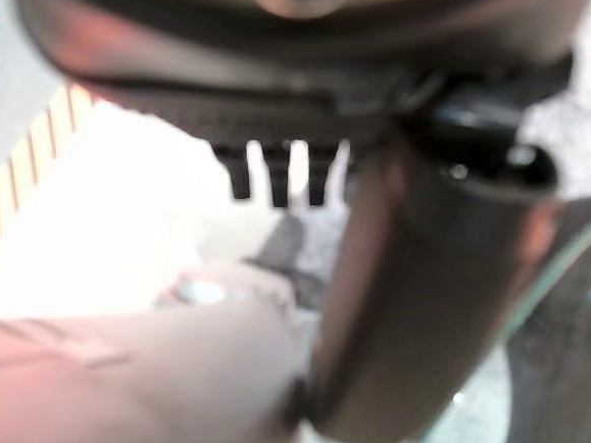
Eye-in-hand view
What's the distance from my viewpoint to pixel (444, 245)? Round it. Depth: 6 cm.
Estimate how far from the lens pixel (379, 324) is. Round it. Looks like 7 cm.
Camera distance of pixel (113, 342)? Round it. Estimated at 11 cm.
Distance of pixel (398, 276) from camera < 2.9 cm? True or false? false
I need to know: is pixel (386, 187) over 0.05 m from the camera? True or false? true
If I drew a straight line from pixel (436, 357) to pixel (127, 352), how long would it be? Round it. Close to 10 cm.
